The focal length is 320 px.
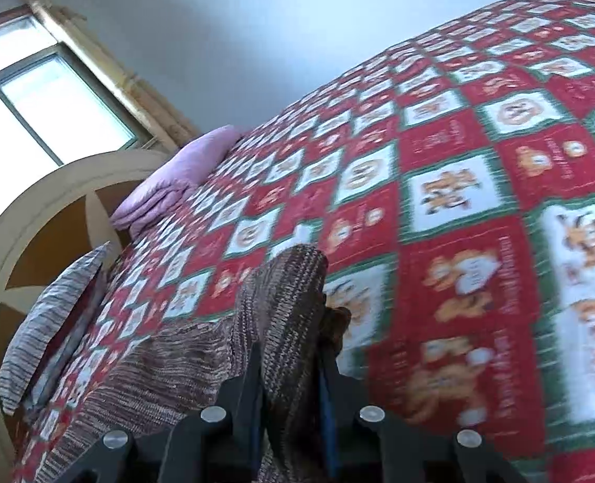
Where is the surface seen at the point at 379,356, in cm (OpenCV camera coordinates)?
(4.8, 6.6, 17.4)

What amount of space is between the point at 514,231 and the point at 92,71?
7.105 ft

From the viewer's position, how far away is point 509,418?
0.328 feet

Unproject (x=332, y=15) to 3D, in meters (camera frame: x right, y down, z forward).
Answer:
(0.227, -1.414, 1.637)

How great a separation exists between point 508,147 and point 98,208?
1519mm

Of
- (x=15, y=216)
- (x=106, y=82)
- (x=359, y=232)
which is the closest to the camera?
(x=359, y=232)

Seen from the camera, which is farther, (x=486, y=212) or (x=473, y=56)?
(x=473, y=56)

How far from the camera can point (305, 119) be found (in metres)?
0.786

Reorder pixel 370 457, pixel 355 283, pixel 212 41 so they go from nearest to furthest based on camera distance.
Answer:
1. pixel 370 457
2. pixel 355 283
3. pixel 212 41

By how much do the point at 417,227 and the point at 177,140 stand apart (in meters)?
1.768

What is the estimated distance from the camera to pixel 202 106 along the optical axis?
216.9cm

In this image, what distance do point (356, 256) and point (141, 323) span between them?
421 millimetres

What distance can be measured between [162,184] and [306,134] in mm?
630

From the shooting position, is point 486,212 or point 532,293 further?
point 486,212

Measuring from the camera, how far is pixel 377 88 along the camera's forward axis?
62.7cm

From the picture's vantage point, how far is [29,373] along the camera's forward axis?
553mm

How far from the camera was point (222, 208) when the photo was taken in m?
0.642

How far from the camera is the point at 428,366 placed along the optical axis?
0.486 ft

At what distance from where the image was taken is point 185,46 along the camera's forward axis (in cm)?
188.0

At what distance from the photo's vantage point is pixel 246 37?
1813 millimetres

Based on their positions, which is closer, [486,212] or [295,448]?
[295,448]

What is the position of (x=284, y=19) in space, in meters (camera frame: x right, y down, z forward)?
(-0.068, -1.433, 1.700)

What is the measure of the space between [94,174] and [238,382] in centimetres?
159.2
